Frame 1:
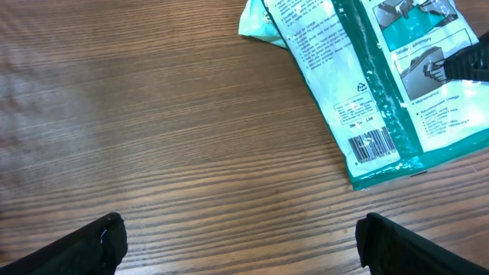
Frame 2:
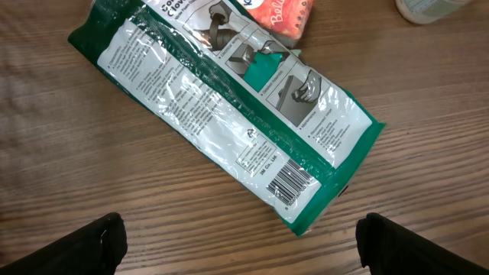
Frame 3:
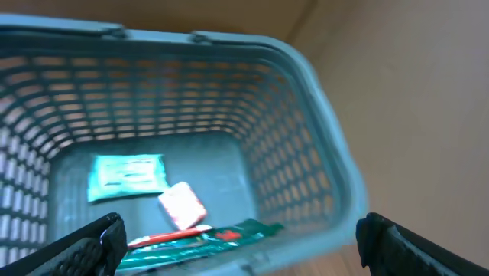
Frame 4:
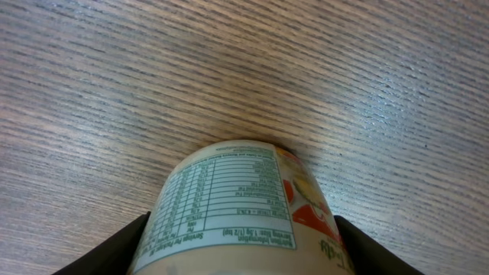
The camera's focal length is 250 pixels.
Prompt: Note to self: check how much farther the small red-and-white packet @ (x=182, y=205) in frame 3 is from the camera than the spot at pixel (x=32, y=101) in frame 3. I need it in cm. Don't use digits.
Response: twelve centimetres

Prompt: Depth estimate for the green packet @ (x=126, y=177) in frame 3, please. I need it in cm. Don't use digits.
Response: forty-three centimetres

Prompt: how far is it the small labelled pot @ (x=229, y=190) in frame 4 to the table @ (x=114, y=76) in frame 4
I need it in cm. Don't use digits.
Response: six centimetres

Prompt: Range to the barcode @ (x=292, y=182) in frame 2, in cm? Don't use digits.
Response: twenty-three centimetres

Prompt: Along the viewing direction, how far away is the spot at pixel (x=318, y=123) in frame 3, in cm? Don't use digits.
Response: thirty-five centimetres

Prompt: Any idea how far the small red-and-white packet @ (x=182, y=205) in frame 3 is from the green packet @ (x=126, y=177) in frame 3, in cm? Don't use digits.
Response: eleven centimetres

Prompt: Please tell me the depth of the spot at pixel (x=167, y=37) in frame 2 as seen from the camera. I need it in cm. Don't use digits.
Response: twenty-one centimetres

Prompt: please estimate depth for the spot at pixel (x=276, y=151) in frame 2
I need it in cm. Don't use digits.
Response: twenty-three centimetres

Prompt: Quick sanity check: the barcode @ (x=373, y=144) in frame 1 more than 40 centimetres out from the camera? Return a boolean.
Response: false

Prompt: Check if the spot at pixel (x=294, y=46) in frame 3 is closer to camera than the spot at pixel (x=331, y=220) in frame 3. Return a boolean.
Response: false

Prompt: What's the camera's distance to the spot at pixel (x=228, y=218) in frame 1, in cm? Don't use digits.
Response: twenty-five centimetres

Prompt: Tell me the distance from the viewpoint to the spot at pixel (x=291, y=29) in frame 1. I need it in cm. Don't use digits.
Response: twenty-two centimetres

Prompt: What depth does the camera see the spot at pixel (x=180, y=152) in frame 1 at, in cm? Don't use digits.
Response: twenty-five centimetres

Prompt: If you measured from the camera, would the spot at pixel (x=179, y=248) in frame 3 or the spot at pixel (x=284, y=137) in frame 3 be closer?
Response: the spot at pixel (x=179, y=248) in frame 3

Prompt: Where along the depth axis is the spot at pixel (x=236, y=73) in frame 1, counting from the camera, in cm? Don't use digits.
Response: twenty-six centimetres

